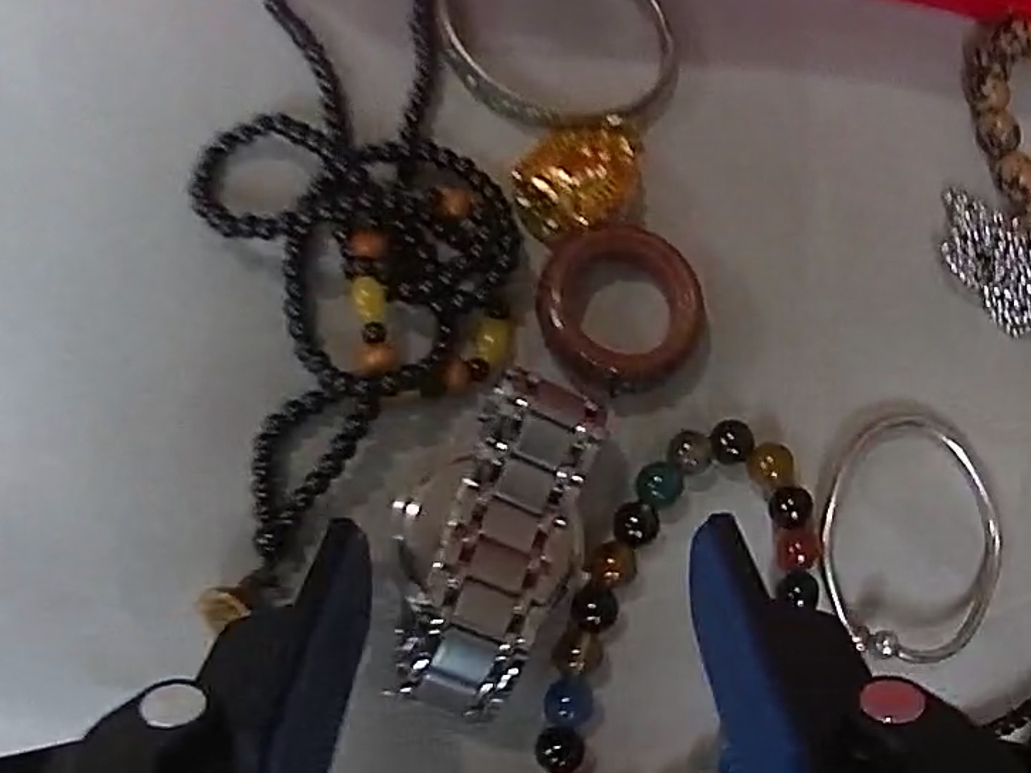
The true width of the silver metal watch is 20 mm.
